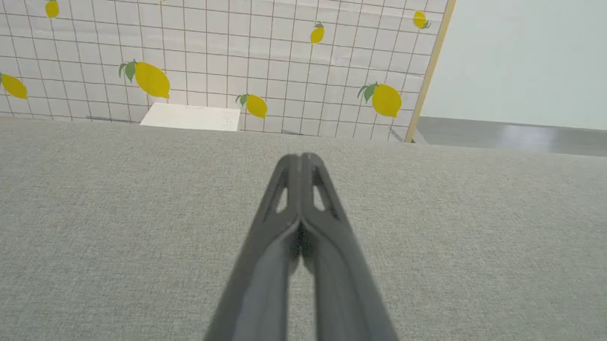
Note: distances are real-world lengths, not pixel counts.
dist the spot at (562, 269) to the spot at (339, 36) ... 67 centimetres
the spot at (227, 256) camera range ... 26 centimetres
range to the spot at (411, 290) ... 26 centimetres
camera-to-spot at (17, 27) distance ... 75 centimetres
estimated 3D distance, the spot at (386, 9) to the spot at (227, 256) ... 73 centimetres
